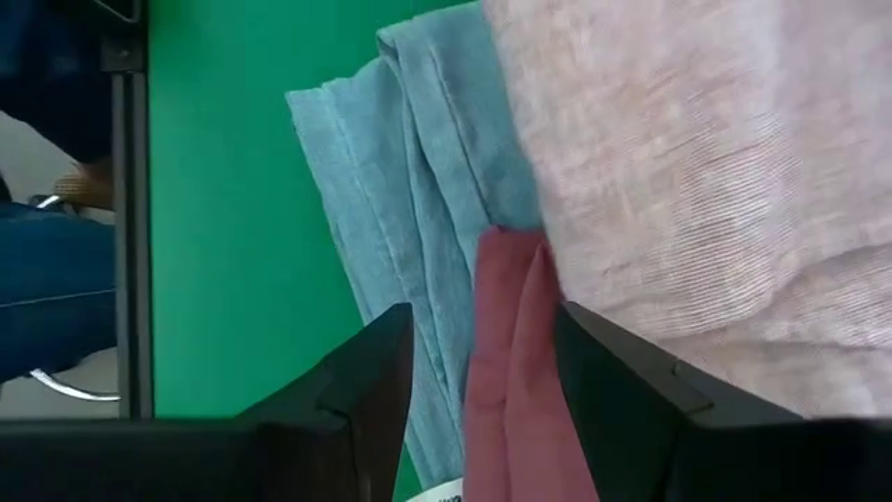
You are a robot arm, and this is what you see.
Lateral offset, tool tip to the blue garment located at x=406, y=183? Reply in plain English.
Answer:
Just about 2.9 cm left.
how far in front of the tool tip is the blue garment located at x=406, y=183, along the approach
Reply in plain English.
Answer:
11.4 cm or so.
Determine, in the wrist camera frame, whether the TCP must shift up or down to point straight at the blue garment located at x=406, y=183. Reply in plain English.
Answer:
Camera frame says up.
